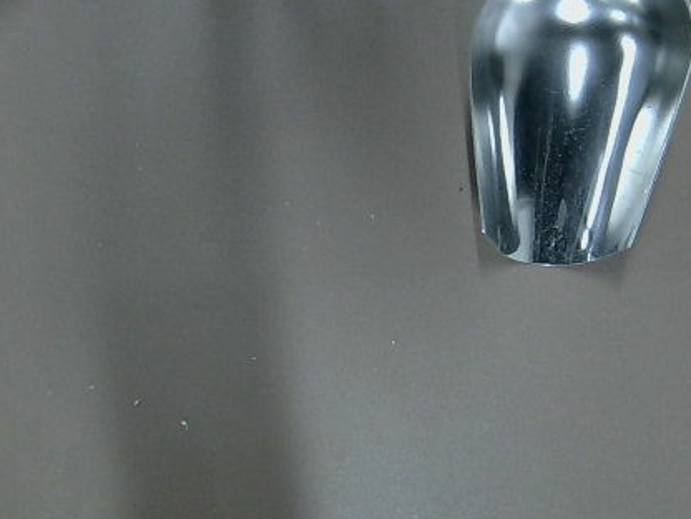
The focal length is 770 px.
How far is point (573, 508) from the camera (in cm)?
37.4
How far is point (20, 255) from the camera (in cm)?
39.5
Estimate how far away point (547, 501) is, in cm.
37.5
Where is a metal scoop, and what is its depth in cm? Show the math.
Pixel: (583, 40)
Edge pixels: (476, 27), (683, 88)
Span in pixels = sqrt((683 - 476)^2 + (88 - 27)^2) = 216 px
Real span: about 9.5 cm
Distance from the camera = focal length * real span / span in pixels = 770 * 9.5 / 216 = 33.9 cm
